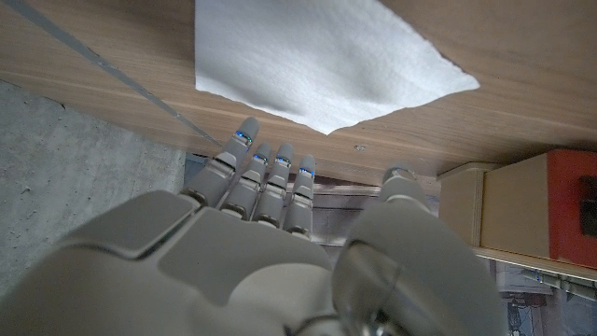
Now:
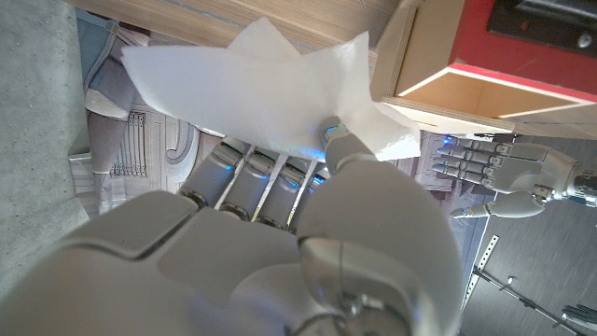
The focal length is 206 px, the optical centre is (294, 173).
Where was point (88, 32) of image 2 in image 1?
[192, 167]
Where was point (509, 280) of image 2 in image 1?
out of view
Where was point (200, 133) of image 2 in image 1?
hidden
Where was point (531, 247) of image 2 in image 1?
out of view
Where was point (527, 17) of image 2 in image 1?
out of view
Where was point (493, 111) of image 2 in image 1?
out of view
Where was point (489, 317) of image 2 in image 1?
out of view
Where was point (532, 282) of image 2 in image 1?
out of view
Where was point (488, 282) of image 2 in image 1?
out of view
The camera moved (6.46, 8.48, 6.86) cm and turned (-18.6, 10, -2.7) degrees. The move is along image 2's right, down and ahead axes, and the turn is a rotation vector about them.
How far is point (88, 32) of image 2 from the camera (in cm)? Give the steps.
In image 1: (192, 167)
Lens distortion: small, but non-square pixels can throw off triangulation
Estimated depth ~ 55.5 cm
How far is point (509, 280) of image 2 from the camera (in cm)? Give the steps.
In image 1: out of view, so can't triangulate
Estimated depth ~ 155.8 cm
